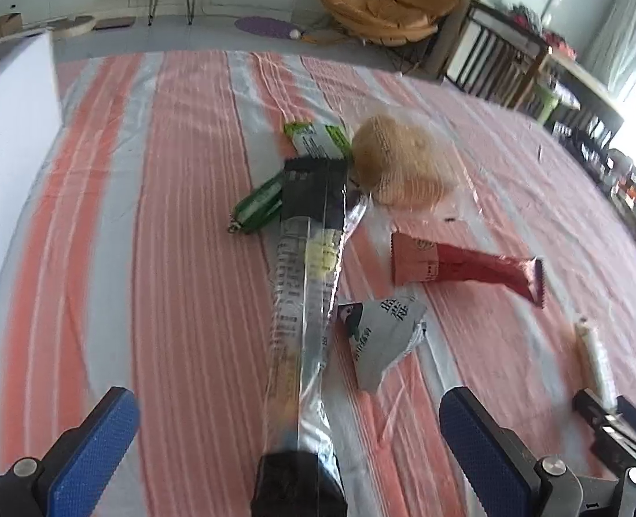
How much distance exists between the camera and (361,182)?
274 millimetres

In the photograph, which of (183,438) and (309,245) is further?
(309,245)

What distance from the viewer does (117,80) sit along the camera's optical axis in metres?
0.32

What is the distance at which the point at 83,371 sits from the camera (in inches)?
5.79

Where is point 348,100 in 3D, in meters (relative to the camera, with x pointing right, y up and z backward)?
(0.040, 0.193, -0.407)

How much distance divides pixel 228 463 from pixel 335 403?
6.5 cm

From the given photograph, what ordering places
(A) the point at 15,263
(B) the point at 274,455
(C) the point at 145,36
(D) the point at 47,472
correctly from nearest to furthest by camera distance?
(D) the point at 47,472
(B) the point at 274,455
(A) the point at 15,263
(C) the point at 145,36

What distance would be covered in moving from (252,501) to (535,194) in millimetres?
477

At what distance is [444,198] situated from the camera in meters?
0.26

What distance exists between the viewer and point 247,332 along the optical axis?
0.19 m

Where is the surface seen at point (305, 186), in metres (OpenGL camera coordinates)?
(-0.008, 0.047, -0.227)

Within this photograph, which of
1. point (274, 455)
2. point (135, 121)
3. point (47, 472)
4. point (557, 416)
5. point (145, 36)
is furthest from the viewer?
point (145, 36)

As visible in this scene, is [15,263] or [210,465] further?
[15,263]

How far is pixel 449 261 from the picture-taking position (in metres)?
0.23

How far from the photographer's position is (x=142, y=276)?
0.627ft

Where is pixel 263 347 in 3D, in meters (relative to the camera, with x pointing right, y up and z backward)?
(-0.029, -0.048, -0.187)

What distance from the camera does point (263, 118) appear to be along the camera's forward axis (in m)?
0.33

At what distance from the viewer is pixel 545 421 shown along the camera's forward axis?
20.6 cm

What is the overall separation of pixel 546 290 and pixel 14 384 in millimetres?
420

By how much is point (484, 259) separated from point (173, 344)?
8.23 inches

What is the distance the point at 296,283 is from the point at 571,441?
0.25m

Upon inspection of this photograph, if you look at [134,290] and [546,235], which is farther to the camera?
[546,235]

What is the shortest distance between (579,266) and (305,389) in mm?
386
